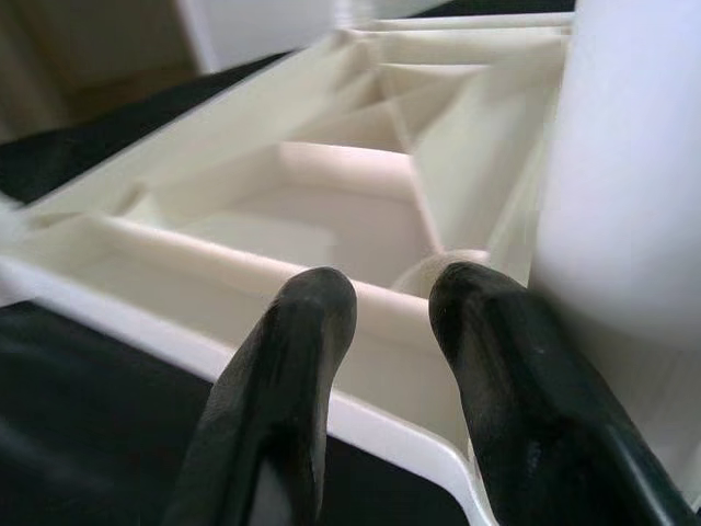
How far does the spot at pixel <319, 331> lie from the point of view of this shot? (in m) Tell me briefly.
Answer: About 0.072 m.
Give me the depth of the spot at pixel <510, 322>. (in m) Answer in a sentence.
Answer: The camera is 0.070 m from the spot at pixel <510, 322>.
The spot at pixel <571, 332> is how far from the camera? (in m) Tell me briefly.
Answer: Around 0.074 m.
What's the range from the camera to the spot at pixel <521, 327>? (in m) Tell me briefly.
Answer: 0.069 m.
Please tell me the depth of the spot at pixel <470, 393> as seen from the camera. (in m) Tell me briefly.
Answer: Roughly 0.074 m from the viewpoint.
